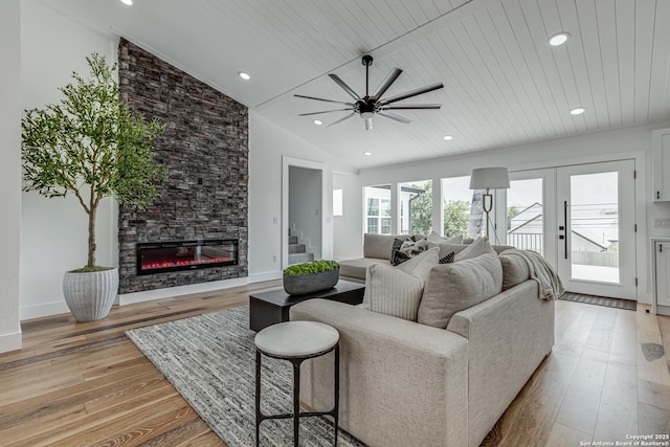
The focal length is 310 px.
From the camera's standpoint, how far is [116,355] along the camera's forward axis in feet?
8.21

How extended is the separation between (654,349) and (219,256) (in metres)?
5.17

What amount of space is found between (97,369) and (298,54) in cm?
368

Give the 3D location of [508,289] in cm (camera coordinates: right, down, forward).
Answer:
(111, 42, 196)

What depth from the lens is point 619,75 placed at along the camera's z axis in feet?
10.6

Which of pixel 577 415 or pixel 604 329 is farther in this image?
pixel 604 329

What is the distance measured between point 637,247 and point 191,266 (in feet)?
20.6

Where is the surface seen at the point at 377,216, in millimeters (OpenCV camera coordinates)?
(1076, -186, 7785)

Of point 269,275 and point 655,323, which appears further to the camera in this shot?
point 269,275

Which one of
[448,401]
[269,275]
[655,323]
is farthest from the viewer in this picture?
[269,275]

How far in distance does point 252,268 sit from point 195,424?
151 inches

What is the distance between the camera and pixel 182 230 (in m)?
4.50

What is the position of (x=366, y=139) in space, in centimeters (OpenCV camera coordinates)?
(60, -159, 581)

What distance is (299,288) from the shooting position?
2775 millimetres

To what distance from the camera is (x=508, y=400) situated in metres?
1.76

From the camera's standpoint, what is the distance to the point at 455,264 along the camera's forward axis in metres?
1.62

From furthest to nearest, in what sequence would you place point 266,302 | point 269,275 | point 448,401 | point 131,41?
1. point 269,275
2. point 131,41
3. point 266,302
4. point 448,401

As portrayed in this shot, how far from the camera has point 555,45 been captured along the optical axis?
292cm

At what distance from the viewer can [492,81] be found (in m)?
3.60

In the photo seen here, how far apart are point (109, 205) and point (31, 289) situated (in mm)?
1217

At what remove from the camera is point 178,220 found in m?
4.46

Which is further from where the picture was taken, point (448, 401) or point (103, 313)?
point (103, 313)

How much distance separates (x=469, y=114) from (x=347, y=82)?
1.81 m
